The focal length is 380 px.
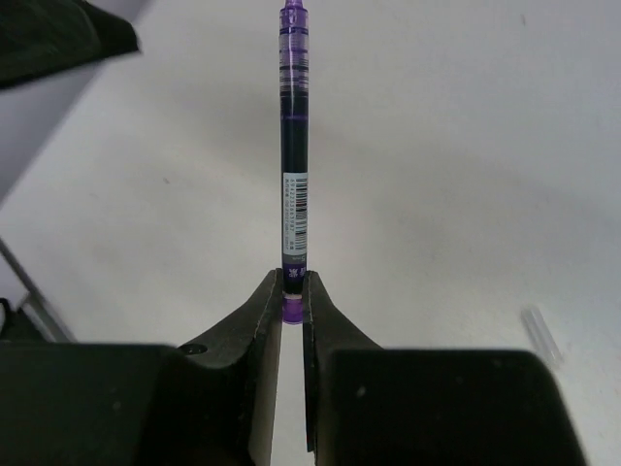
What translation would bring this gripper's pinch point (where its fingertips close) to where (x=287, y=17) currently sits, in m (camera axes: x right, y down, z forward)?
(-0.001, -0.086, -0.031)

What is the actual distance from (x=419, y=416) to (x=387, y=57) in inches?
16.47

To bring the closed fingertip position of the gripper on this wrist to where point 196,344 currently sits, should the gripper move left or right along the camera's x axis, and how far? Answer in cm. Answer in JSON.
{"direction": "left", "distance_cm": 1.8}

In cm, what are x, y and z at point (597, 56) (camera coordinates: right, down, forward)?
(24.2, -15.3, 31.7)

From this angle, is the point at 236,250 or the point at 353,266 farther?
the point at 236,250

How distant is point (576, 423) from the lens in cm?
3.1

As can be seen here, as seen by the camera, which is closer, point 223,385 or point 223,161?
point 223,385

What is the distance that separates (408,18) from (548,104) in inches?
6.70

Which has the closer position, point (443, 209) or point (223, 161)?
point (443, 209)

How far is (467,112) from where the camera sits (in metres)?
0.344

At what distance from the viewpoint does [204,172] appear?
1.424 feet

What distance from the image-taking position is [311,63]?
0.423 metres

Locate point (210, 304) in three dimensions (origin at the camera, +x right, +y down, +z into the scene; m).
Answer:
(-0.101, 0.066, 0.381)

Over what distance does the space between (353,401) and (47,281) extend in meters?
0.554

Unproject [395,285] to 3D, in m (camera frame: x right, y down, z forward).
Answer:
(0.072, 0.040, 0.322)

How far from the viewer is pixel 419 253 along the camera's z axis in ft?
1.060

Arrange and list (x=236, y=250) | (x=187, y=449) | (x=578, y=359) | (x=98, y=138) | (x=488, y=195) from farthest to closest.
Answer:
(x=98, y=138), (x=236, y=250), (x=488, y=195), (x=578, y=359), (x=187, y=449)

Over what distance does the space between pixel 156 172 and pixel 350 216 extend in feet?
0.838

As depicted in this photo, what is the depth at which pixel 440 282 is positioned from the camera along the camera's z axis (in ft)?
1.018

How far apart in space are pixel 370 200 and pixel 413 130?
79mm

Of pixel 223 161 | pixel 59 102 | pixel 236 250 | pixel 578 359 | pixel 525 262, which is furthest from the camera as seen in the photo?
pixel 59 102

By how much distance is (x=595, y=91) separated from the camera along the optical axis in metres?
0.310

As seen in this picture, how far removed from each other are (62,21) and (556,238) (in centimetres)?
32.4

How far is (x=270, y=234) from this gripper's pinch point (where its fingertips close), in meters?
0.234

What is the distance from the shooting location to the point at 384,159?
0.359m

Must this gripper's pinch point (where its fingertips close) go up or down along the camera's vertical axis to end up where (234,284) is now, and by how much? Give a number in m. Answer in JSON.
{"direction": "down", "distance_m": 0.029}

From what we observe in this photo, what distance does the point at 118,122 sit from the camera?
0.514 metres
